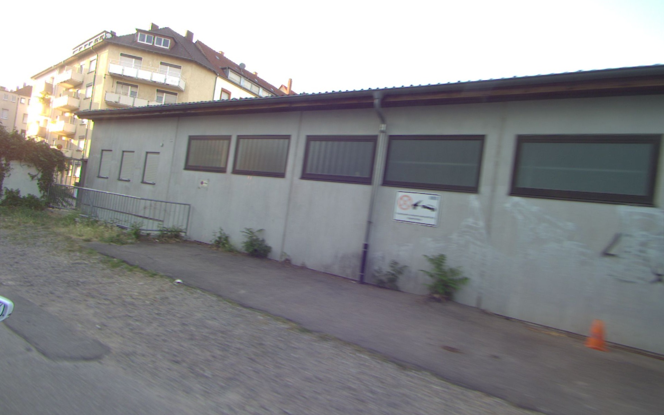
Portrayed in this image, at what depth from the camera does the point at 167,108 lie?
1024 centimetres

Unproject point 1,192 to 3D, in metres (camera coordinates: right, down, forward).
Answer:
(-11.29, -0.81, 11.60)

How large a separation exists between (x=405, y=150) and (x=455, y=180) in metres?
1.19

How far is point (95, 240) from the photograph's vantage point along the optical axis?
314 inches

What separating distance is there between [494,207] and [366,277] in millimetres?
2770

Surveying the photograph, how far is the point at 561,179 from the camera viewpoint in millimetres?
5558

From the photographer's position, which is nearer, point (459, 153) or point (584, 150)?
point (584, 150)

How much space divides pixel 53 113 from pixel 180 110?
4813cm

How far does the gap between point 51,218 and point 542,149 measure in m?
13.5

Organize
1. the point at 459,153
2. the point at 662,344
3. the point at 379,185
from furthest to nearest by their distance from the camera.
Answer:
the point at 379,185 > the point at 459,153 > the point at 662,344

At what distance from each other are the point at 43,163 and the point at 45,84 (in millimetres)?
44777

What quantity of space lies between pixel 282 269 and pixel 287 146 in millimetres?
2920

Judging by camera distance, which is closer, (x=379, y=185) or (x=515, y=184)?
(x=515, y=184)

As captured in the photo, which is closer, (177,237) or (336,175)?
(336,175)

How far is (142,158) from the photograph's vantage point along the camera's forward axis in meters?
11.7

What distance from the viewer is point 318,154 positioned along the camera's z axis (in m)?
8.01

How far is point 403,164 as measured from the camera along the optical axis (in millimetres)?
6909

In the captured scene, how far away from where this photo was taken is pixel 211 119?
394 inches

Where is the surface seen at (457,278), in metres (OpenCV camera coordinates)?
(2.26, 1.08, 6.20)

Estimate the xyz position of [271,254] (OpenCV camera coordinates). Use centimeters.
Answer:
(-152, 90, 843)

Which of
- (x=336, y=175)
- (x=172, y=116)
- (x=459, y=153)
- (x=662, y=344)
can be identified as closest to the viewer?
(x=662, y=344)

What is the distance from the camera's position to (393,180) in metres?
6.97

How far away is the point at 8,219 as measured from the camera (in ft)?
31.9
